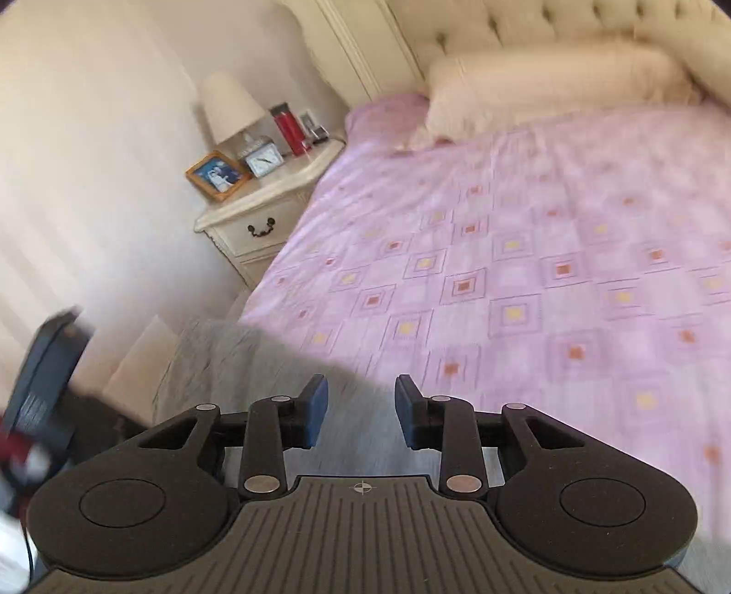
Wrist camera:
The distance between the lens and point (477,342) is 24.1 centimetres.
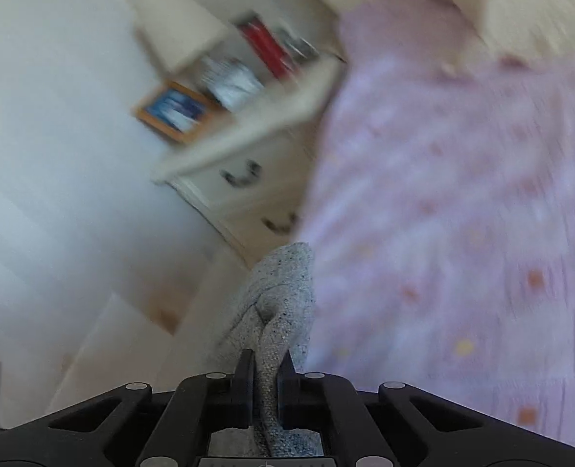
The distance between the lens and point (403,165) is 32.9 centimetres.
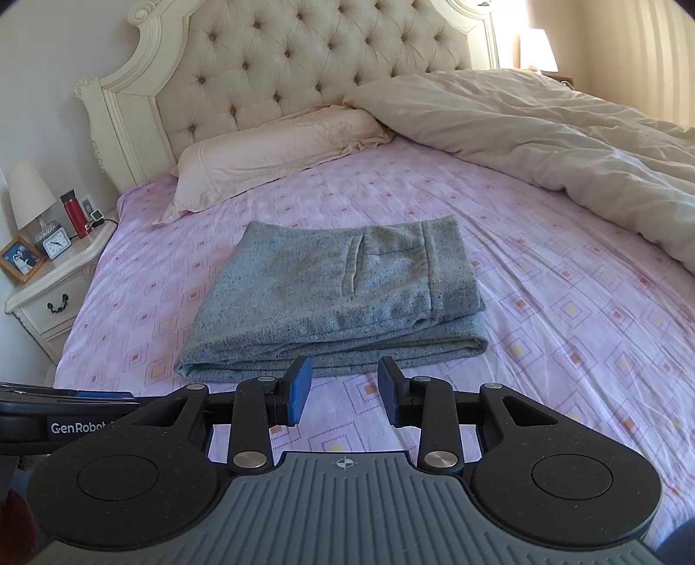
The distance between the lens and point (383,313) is 25.4 centimetres.
